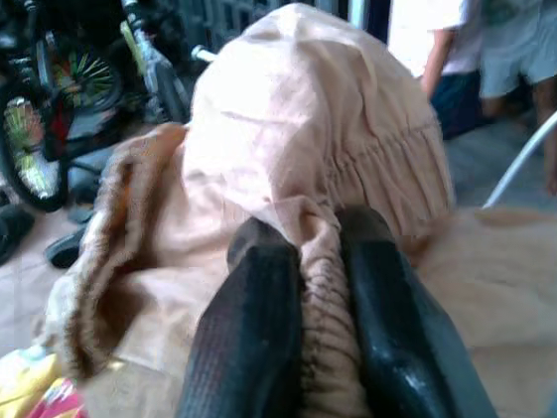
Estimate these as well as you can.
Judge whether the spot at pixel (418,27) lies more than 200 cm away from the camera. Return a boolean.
False
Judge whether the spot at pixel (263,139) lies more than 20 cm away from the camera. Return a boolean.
False
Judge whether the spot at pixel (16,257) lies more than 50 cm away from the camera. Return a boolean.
True
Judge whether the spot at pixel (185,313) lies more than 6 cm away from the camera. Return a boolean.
True
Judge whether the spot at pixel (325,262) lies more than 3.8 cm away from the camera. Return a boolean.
True
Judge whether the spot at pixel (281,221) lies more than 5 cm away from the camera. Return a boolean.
True
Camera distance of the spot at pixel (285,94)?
About 10.5 cm.
